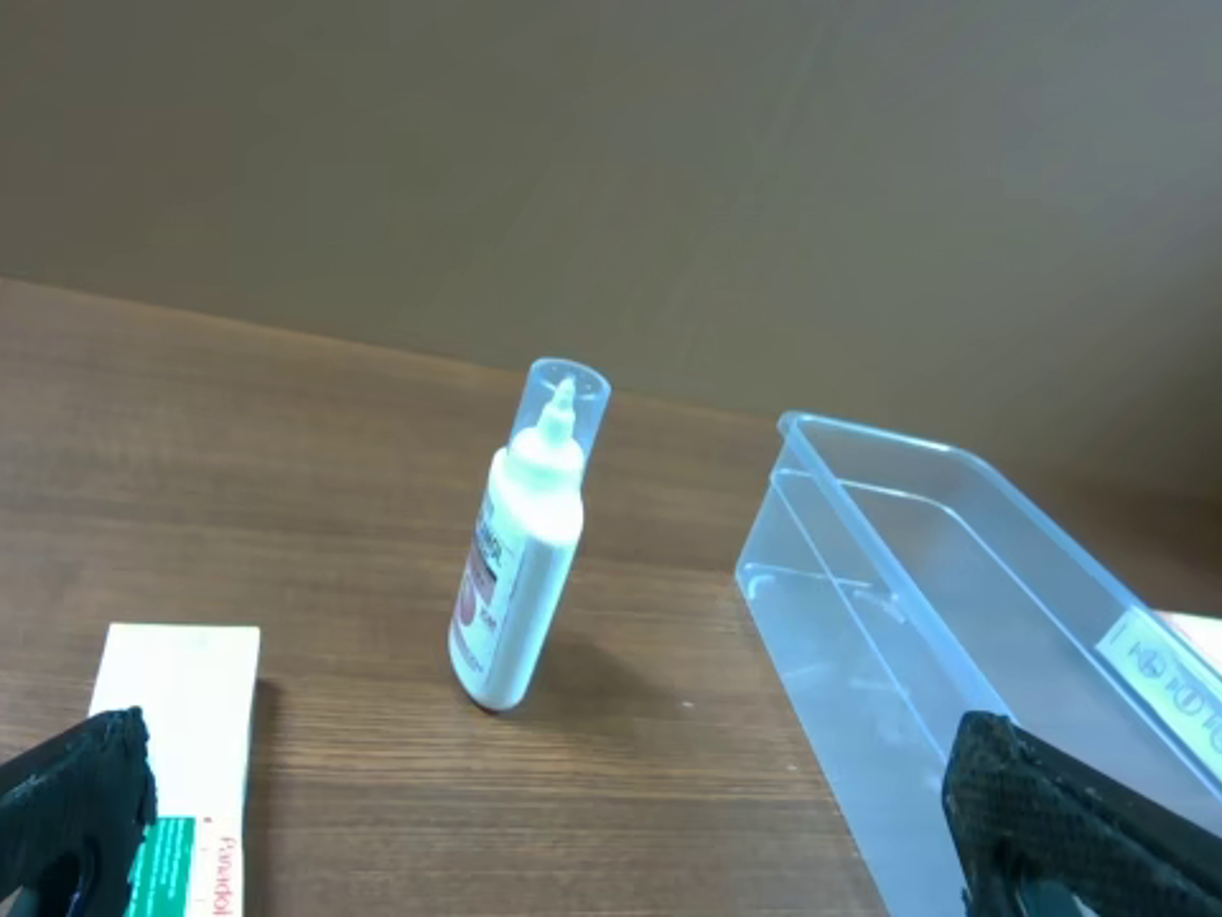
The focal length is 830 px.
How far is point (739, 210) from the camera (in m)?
0.58
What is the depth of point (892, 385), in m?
0.68
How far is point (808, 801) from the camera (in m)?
0.34
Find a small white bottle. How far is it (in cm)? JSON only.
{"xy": [528, 533], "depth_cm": 28.8}
